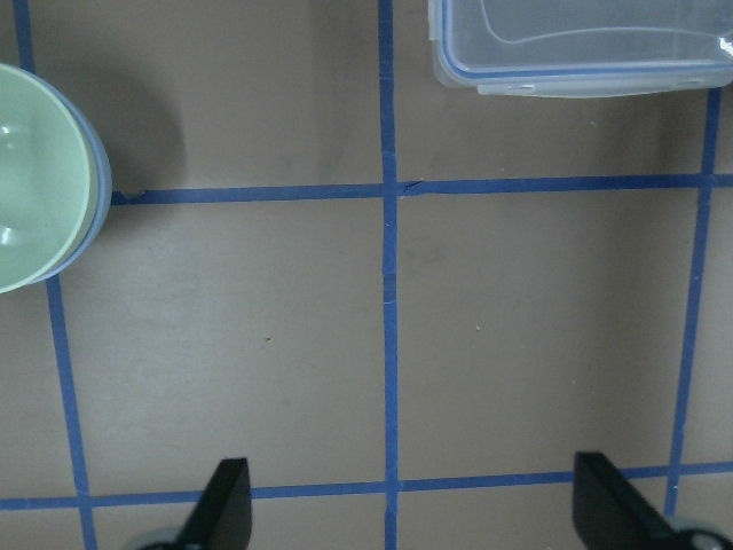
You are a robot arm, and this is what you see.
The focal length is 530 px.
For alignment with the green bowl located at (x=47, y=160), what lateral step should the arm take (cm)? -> To be in line with the green bowl located at (x=47, y=160), the fingertips should slide 22.6 centimetres left.
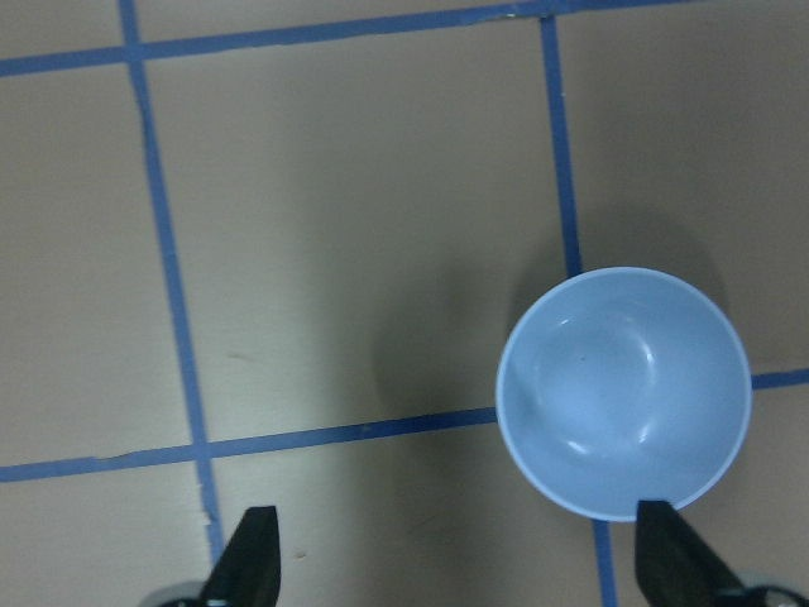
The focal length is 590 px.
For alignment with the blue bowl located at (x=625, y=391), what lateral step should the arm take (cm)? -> To be in line with the blue bowl located at (x=625, y=391), the fingertips should slide 11.8 centimetres right.
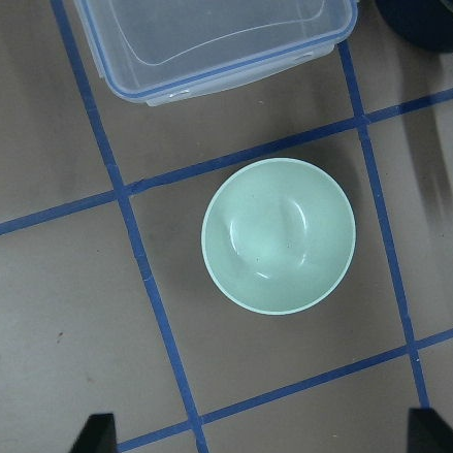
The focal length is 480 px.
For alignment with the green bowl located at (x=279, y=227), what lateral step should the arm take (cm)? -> To be in line with the green bowl located at (x=279, y=227), the fingertips should slide 4.1 centimetres right.
